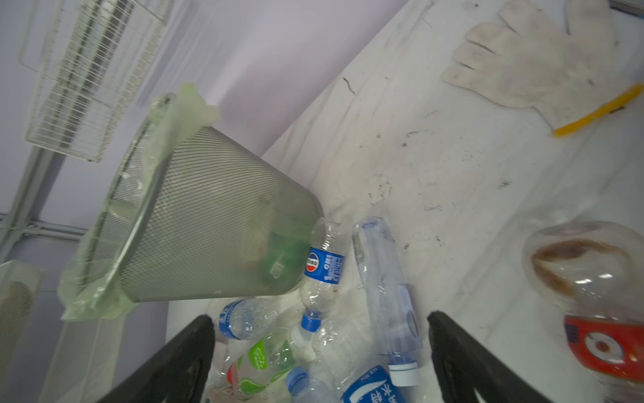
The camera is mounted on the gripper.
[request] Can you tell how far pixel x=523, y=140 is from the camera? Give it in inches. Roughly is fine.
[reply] Close to 11 in.
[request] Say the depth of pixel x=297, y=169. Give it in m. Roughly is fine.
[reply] About 0.53 m from the camera.
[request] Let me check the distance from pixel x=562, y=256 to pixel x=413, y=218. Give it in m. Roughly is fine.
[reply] The distance is about 0.15 m.
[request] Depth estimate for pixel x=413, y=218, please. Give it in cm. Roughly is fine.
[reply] 33 cm, roughly.
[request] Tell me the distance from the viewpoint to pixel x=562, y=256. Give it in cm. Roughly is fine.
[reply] Its depth is about 22 cm.
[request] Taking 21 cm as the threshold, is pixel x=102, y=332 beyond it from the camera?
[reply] yes
